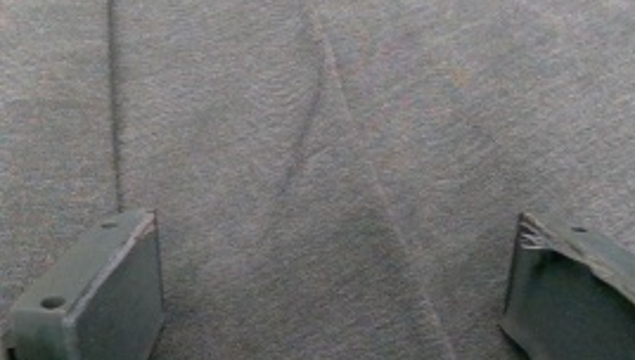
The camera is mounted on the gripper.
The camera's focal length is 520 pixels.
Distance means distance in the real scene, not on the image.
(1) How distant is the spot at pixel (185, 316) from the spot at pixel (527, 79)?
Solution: 10.7 cm.
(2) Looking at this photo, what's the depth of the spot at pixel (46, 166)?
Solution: 11.7 cm.
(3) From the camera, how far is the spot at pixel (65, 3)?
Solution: 15.2 cm.
